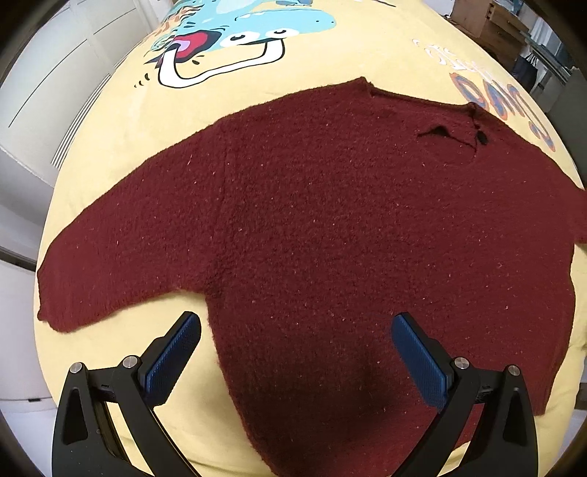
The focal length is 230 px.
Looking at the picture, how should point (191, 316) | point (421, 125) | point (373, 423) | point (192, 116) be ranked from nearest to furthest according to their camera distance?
point (191, 316) → point (373, 423) → point (421, 125) → point (192, 116)

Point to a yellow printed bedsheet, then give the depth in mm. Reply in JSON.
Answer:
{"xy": [331, 55], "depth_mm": 246}

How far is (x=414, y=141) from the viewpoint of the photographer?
7.38 inches

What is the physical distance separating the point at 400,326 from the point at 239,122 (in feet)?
0.716

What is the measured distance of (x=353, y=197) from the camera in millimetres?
178

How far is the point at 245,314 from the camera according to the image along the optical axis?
0.161 meters

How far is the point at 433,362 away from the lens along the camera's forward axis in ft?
0.211

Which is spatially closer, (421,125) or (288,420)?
(288,420)

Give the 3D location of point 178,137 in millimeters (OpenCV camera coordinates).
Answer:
(-138, -130, 219)

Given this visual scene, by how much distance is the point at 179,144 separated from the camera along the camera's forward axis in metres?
0.200

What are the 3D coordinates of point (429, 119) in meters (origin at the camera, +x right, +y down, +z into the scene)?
(0.150, -0.143, 0.191)

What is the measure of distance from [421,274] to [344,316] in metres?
0.071

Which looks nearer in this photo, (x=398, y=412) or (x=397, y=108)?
(x=398, y=412)

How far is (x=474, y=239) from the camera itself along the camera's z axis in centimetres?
16.2

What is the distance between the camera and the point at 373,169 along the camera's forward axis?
7.15 inches

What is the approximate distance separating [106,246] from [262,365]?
0.208 m

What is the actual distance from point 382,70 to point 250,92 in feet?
0.620

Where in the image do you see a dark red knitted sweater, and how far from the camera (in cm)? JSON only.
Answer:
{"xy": [331, 228], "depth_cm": 17.3}

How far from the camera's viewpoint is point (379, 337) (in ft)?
0.500
